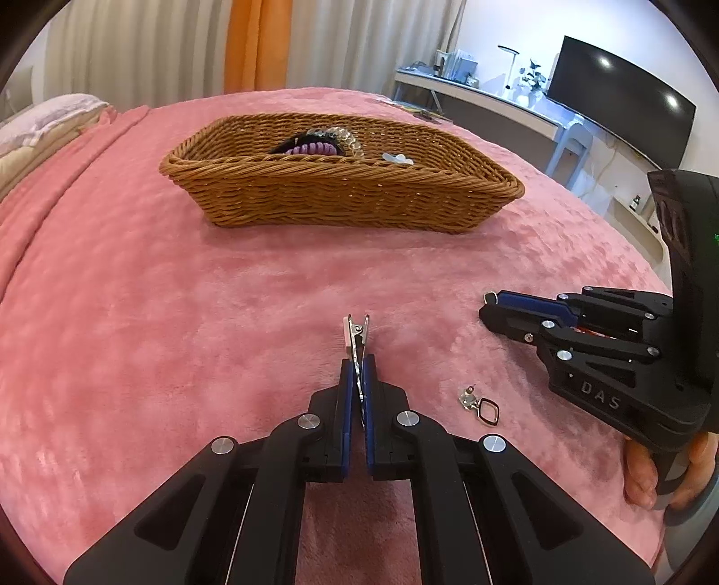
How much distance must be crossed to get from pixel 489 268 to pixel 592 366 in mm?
134

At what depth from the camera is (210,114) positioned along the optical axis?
0.519m

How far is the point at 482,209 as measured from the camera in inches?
8.13

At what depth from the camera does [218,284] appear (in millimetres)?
154

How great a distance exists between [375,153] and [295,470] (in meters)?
0.331

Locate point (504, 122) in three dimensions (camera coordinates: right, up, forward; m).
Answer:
(0.959, 1.156, 1.369)

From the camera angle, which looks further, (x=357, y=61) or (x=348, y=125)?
(x=357, y=61)

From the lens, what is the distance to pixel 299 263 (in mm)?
176

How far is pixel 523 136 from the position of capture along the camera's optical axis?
1.280 metres

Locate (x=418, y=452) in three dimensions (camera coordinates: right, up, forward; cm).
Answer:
(1.6, -4.1, 6.4)

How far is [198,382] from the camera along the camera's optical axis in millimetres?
110

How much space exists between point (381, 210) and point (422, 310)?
0.088m

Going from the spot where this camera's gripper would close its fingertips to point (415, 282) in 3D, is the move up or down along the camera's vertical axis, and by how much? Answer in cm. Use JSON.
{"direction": "up", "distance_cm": 4.5}

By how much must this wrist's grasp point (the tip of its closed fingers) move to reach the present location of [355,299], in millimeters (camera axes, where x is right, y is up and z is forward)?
(-2, 34, 31)

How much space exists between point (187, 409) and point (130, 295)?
0.093 m

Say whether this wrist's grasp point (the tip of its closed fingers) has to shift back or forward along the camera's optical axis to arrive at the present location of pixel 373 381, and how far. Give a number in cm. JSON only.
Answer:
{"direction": "back", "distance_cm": 3.1}

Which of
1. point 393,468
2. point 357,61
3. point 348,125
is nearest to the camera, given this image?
point 393,468

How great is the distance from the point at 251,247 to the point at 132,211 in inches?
6.22

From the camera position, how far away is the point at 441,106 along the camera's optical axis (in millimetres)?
1878

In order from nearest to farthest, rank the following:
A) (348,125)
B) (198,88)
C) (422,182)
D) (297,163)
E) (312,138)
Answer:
(297,163), (422,182), (312,138), (348,125), (198,88)

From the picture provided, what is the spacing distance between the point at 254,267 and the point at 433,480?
0.511 ft

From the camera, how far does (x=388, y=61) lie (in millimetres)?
1529

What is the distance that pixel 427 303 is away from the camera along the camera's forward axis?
16.8 cm

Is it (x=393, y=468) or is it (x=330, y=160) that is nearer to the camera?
(x=393, y=468)

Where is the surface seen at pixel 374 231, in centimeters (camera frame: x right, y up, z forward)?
(1.2, 5.3, 21.3)

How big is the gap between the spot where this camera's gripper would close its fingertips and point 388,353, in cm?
1.9
